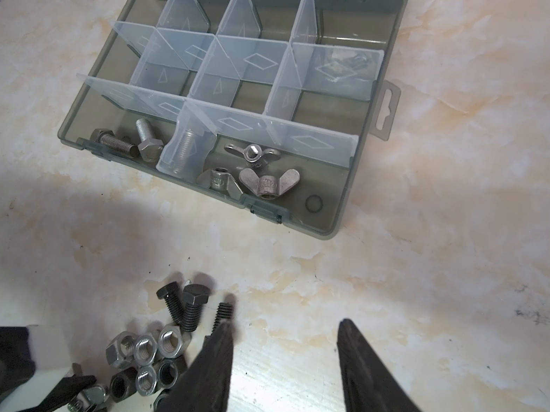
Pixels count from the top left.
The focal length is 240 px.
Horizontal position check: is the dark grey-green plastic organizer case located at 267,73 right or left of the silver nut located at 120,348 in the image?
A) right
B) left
A
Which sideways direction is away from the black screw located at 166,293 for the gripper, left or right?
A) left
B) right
B
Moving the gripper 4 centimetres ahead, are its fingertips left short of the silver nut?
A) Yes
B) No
A
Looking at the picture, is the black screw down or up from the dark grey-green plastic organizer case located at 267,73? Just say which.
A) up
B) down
B
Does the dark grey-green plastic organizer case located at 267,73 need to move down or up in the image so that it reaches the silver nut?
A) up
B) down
B
